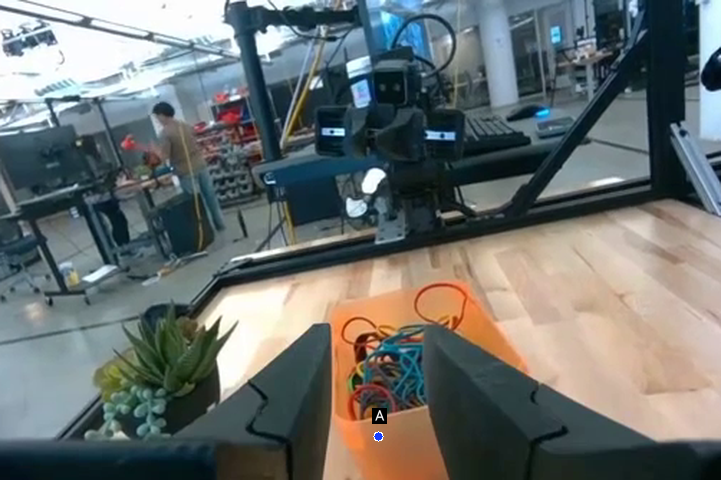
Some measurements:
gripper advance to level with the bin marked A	102 mm.
